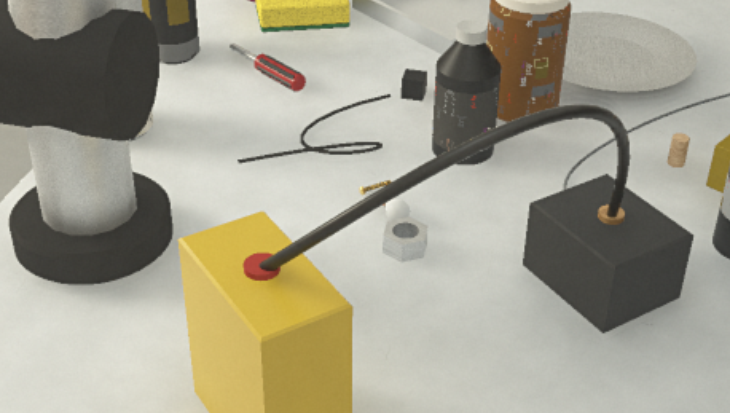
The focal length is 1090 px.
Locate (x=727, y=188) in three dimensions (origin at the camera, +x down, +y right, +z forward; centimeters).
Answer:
(-1.6, 33.2, 98.9)

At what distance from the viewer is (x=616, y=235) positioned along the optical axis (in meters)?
0.917

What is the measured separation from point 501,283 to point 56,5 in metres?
0.441

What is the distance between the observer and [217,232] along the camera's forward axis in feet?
2.566

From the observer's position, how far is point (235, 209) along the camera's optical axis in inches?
42.03

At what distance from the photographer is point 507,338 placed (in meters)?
0.919

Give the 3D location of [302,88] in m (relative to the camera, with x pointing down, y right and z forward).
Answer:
(-0.135, -0.072, 1.255)

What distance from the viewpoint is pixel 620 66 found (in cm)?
131.4

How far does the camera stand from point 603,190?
0.972 m

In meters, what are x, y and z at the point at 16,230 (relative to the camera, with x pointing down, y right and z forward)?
(0.021, -0.306, 0.978)

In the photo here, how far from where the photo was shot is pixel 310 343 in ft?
2.350

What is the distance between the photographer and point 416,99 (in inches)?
49.03

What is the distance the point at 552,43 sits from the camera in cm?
114.8
